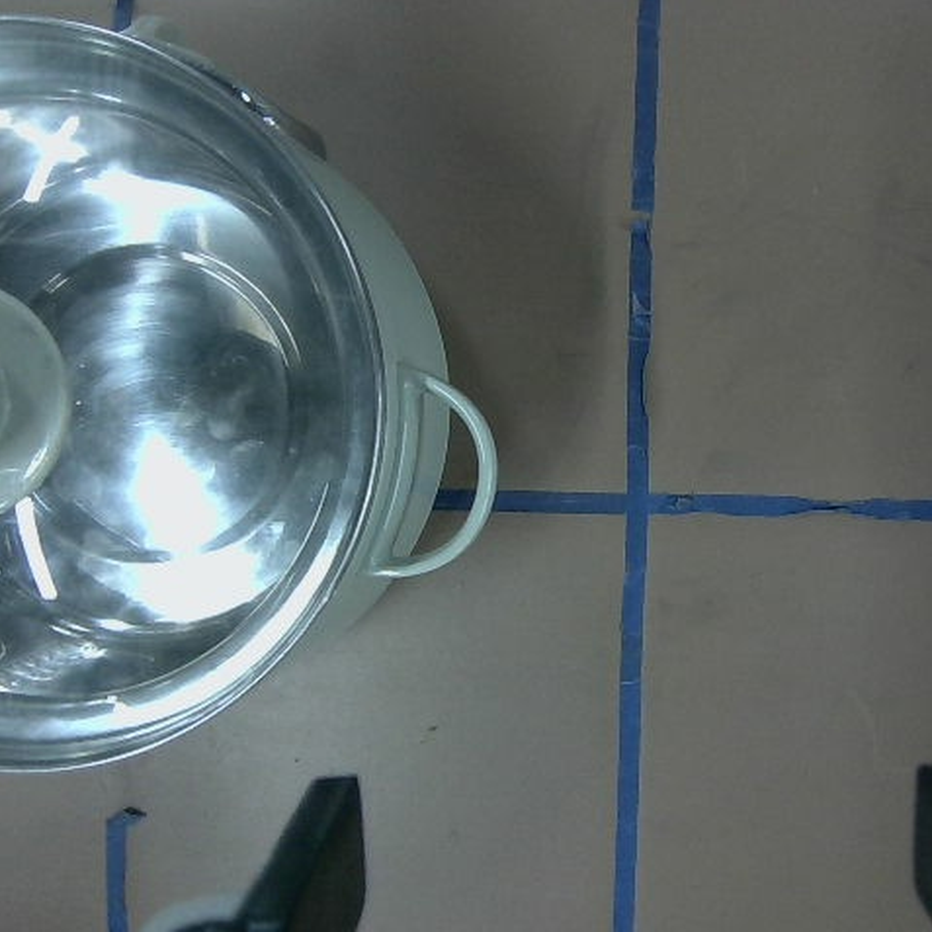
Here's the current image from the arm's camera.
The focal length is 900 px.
### Give me the depth of the pot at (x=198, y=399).
The picture puts the pot at a depth of 36.5 centimeters.

### Estimate the left/right move needed to align the gripper with the pot.
In the left-right direction, the pot is displaced from the claw by 16.1 centimeters left.

### Per the end effector's camera, does it need to go up or down to point at the pot?
As shown by the wrist cam, the gripper reaches the pot in aim by moving up.

